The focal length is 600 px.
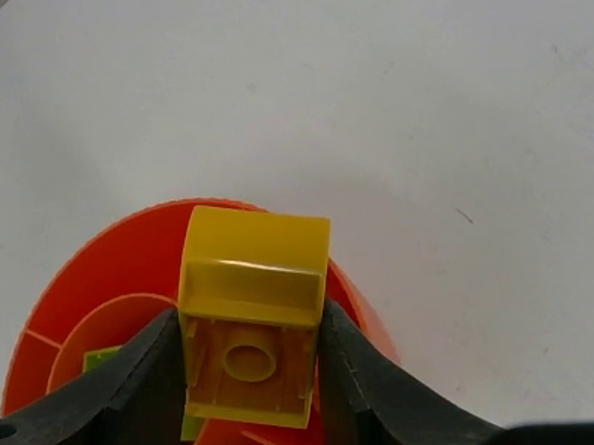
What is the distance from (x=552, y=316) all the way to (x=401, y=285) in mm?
67

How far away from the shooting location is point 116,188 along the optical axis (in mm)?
362

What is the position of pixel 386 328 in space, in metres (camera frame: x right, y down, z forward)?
(0.041, 0.050, 0.277)

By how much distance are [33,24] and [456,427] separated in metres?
0.470

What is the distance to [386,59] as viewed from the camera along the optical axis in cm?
33.1

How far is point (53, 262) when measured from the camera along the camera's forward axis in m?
0.358

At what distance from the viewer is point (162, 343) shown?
113mm

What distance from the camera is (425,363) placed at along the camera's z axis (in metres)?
0.267

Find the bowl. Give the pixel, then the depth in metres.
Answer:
(116, 261), 0.241 metres

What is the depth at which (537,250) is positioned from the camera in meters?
0.269

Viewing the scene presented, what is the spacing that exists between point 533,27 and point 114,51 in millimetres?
265

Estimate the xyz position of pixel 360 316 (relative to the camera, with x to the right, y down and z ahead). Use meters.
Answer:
(0.020, 0.030, 0.187)

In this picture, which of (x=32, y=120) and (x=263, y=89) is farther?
(x=32, y=120)

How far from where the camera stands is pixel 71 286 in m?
0.235

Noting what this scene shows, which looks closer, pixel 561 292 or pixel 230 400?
pixel 230 400

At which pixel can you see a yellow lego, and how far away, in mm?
(252, 312), 124 mm

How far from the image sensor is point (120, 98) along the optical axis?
38.9 centimetres

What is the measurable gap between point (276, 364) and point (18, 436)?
7.2 cm
